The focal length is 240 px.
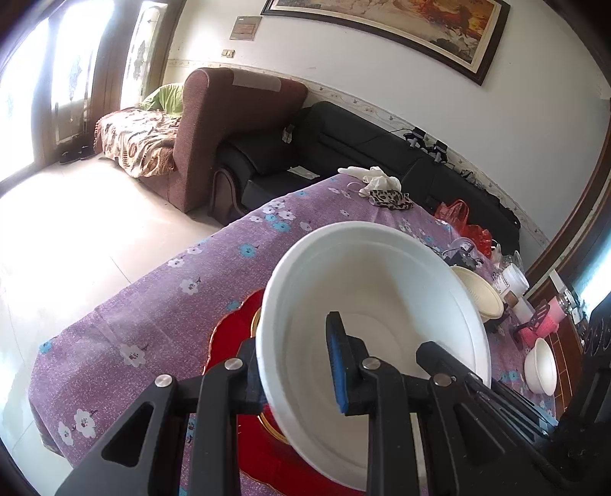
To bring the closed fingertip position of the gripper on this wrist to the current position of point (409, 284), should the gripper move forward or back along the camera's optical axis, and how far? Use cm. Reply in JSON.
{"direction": "forward", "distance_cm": 2.6}

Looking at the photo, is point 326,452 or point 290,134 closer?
point 326,452

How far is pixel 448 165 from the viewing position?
136.4cm

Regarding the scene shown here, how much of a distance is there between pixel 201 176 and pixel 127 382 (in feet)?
4.425

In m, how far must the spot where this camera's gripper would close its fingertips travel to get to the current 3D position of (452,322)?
0.104

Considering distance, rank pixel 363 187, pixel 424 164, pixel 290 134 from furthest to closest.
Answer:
pixel 290 134 > pixel 424 164 > pixel 363 187

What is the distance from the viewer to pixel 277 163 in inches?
51.12

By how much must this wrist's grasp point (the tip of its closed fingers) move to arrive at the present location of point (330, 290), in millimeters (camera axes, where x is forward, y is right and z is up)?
(11, 16, 14)

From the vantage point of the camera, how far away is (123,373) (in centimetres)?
13.5

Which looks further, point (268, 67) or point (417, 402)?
point (268, 67)

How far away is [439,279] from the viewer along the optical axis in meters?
0.147

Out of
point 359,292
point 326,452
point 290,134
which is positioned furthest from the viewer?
point 290,134

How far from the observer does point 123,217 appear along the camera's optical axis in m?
1.163

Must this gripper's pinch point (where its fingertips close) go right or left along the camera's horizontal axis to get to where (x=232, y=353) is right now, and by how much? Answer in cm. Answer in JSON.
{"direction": "left", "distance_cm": 5.2}

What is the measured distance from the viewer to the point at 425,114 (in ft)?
4.164

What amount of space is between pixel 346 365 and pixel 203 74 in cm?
124.3

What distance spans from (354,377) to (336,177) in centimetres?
57.6

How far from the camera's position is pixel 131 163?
1272 mm

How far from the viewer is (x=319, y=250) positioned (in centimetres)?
12.9

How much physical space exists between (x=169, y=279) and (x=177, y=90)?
2335mm

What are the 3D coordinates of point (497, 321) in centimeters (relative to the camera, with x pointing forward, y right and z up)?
(33.7, 38.6, -12.9)

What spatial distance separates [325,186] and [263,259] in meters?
0.291

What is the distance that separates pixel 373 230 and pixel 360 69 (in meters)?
1.820

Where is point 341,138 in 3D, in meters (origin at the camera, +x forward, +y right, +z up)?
(1.403, 0.247, 0.785)

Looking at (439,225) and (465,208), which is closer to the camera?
(439,225)

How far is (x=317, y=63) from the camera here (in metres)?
1.377

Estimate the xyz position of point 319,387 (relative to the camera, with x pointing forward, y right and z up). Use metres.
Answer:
(0.116, 0.009, -0.072)
